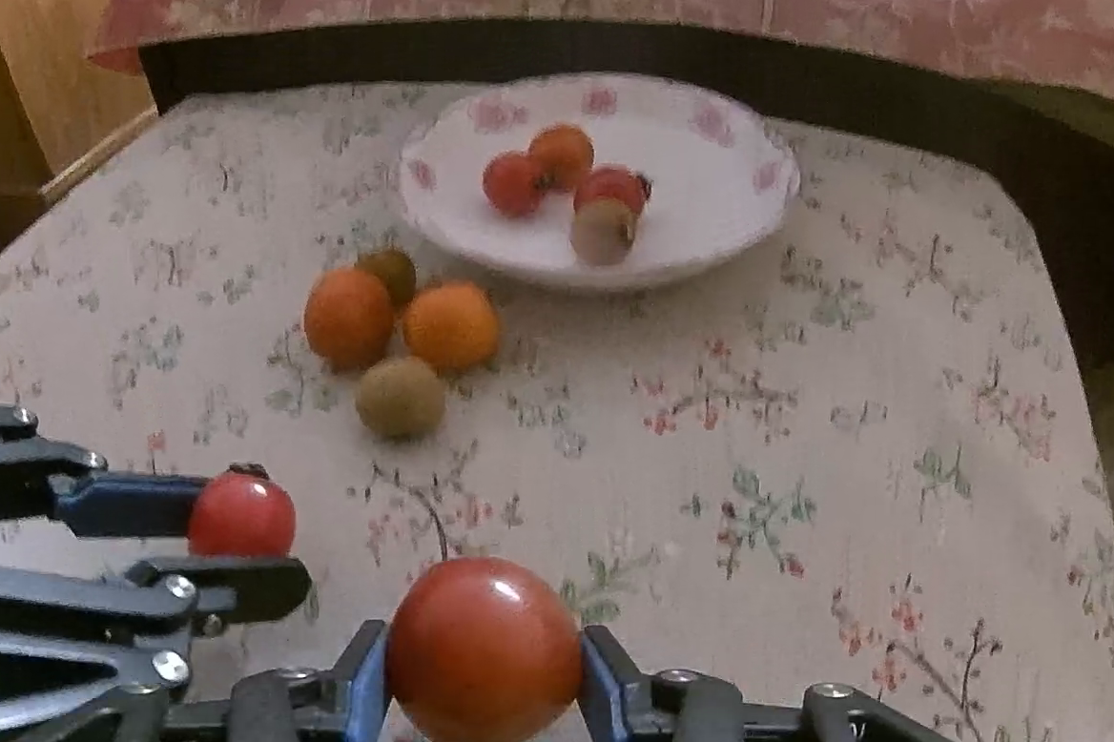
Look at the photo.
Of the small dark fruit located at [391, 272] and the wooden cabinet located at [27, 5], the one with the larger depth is the wooden cabinet.
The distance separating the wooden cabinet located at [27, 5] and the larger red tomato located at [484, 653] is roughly 93.8 centimetres.
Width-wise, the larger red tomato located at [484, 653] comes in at 3.7 centimetres.
